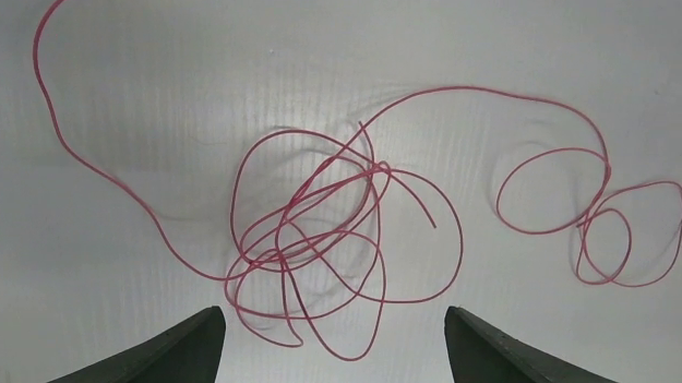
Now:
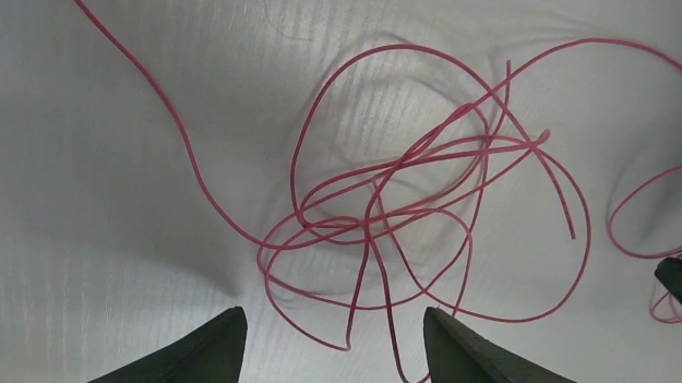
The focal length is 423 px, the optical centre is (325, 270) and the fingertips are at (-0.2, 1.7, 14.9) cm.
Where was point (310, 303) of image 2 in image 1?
[275, 322]
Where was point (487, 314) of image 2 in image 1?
[404, 300]
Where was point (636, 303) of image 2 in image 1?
[556, 272]
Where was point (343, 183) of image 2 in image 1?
[271, 228]
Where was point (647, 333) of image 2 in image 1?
[576, 296]
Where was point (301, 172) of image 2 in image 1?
[240, 227]
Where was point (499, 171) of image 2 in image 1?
[380, 195]
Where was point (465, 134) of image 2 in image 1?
[349, 175]
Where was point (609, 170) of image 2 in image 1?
[476, 173]
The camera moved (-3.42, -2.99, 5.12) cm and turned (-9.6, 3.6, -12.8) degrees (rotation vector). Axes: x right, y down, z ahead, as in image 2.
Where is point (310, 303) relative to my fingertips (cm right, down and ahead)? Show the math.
In image 1: (275, 322)
Lens distortion: small
With the camera's turn undone = (275, 322) rotated by (9.6, -3.6, 12.8) degrees = (246, 236)
Shift in y = 236 - 303 = -67 px
Pixels from centre = 236 - 270 = -34 px
Depth = (focal length * move down - pixels from centre * move ahead) / shift = (423 * (-2.99) - (-34) * 5.12) / (-67) = (-1264.77 - (-174.08)) / (-67) = -1090.69 / (-67) = 16.3 cm
Right of the camera = (x - centre x) * depth / focal length = (310 - 325) * 16.3 / 423 = -0.6 cm
Down from the camera = (y - centre y) * depth / focal length = (303 - 270) * 16.3 / 423 = 1.3 cm
From the fingertips = (right, down, depth) - fingertips = (-0.6, 1.3, 16.3) - (-0.2, 1.7, 14.9) = (-0.4, -0.4, 1.4) cm
Is that point where the fingertips would close? maybe
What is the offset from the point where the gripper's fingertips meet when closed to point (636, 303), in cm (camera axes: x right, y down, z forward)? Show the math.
In image 1: (556, 272)
Lens distortion: small
With the camera's turn undone = (556, 272) rotated by (9.6, -3.6, 12.8) degrees = (525, 249)
Shift in x = 525 - 636 = -111 px
Pixels from centre = 525 - 325 = 200 px
Depth = (focal length * move right - pixels from centre * move ahead) / shift = (423 * (-3.42) - 200 * 5.12) / (-111) = (-1446.66 - 1024) / (-111) = -2470.66 / (-111) = 22.3 cm
Right of the camera: about 17.1 cm
Down from the camera: about 1.8 cm
From the fingertips = (right, down, depth) - fingertips = (17.1, 1.8, 22.3) - (-0.2, 1.7, 14.9) = (17.3, 0.1, 7.4) cm
Is that point where the fingertips would close? no
